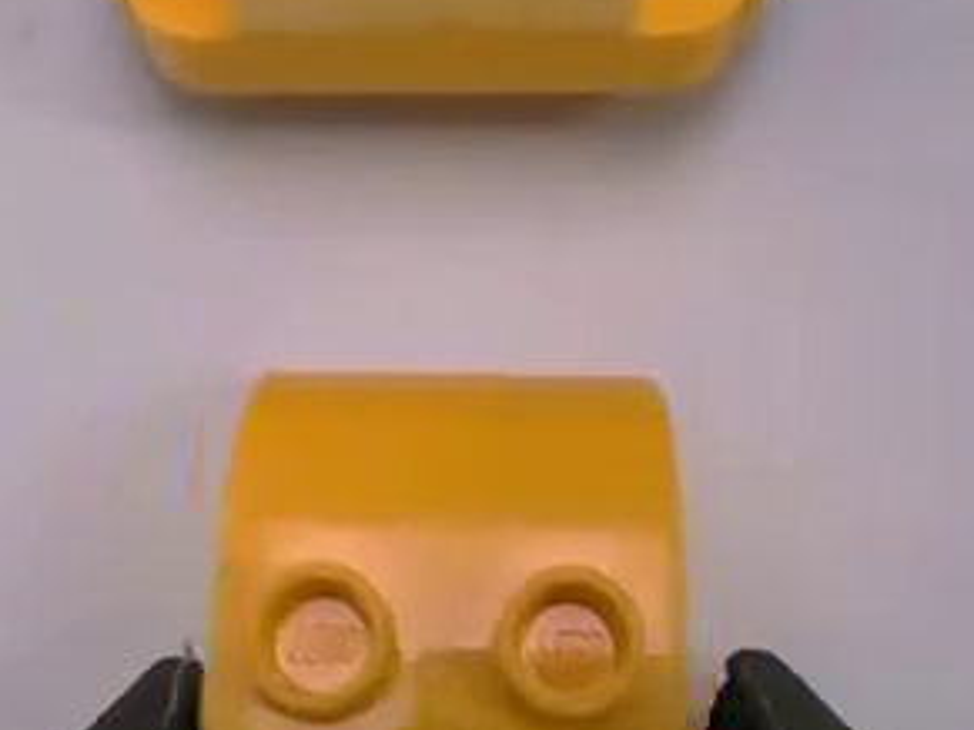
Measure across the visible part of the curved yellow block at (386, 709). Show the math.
Actual span ≈ 3.1 cm
Edge pixels: (202, 709), (694, 709)
Apparent span = 694 − 202 = 492 px
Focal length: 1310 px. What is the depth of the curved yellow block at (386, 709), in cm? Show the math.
Depth = focal length × actual span / apparent span = 1310 × 3.1 / 492 = 8.3 cm
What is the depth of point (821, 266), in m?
0.12
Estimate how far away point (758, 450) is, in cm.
11.1
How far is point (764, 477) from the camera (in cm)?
11.0
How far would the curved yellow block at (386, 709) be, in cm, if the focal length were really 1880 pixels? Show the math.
Depth = focal length × actual span / apparent span = 1880 × 3.1 / 492 = 11.8 cm
